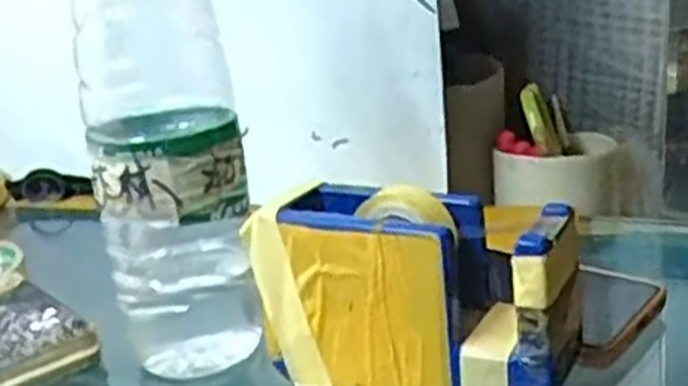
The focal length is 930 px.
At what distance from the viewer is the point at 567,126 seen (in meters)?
0.668

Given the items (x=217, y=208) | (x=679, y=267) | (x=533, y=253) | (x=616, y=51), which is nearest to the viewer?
(x=533, y=253)

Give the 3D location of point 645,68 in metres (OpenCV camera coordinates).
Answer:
(0.204, -0.085, 0.614)

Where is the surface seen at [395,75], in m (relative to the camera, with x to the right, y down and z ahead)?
(0.032, -0.073, 0.579)

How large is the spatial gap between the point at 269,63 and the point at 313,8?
0.054 m

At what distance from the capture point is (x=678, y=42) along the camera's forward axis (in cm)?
56.9

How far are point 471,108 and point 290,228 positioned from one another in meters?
0.273

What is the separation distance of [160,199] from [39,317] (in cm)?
13.5

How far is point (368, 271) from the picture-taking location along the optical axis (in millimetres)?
382

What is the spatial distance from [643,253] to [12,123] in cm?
49.5

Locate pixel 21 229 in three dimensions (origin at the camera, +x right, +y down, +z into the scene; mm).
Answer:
(-233, 27, 729)

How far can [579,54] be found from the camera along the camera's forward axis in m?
0.641

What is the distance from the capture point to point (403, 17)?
559mm

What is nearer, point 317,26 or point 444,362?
point 444,362

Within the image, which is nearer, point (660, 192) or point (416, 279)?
point (416, 279)

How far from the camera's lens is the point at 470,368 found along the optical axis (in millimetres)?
375

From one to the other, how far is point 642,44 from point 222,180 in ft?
1.090

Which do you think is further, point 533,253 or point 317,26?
point 317,26

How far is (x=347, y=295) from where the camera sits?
0.391 metres

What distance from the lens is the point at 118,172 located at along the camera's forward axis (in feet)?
1.354

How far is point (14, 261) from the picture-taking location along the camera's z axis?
568 mm

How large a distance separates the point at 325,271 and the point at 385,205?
3.7 cm

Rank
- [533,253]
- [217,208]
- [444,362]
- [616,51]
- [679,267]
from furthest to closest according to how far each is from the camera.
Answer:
[616,51] → [679,267] → [217,208] → [444,362] → [533,253]
